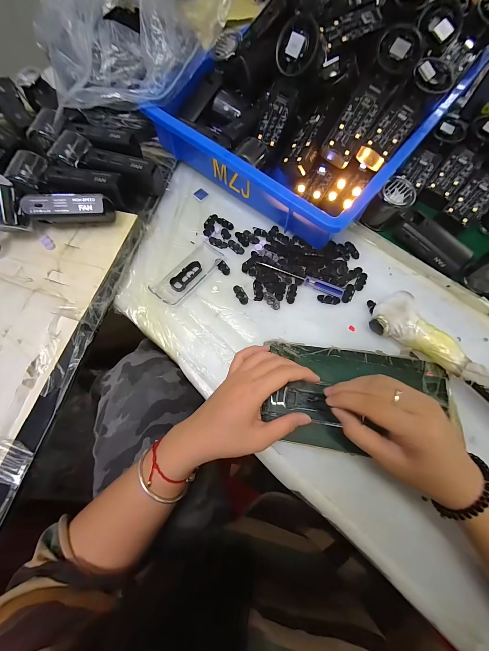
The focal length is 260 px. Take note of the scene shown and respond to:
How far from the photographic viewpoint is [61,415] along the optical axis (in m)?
0.736

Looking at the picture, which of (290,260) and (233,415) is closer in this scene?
(233,415)

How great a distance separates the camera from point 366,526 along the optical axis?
26.0 cm

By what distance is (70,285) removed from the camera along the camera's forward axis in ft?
1.169

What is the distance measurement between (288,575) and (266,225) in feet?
1.477

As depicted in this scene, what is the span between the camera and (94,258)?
1.212 ft

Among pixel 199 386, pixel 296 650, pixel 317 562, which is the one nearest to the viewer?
pixel 296 650

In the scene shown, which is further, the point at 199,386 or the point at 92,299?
the point at 92,299

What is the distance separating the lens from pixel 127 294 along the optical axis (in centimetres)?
35.6

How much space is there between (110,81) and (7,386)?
1.464 ft

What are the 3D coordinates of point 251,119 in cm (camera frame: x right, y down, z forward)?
(1.0, -31.7, 40.2)

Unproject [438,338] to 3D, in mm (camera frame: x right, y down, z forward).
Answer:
(214, 14, 288)

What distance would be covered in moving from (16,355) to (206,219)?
30.5 cm

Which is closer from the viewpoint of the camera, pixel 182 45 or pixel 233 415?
pixel 233 415

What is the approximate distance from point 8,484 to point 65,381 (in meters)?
0.108

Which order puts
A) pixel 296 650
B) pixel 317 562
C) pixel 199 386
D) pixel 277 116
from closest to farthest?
pixel 296 650, pixel 199 386, pixel 317 562, pixel 277 116

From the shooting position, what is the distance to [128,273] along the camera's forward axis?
36.6 centimetres

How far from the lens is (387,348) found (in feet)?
1.030

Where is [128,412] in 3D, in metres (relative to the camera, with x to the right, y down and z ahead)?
(-0.137, 0.103, 0.311)

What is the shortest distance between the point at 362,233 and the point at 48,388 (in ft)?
1.544

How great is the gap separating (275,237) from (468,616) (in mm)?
451

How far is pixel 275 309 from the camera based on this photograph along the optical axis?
0.348 m

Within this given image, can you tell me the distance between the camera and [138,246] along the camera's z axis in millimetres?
382
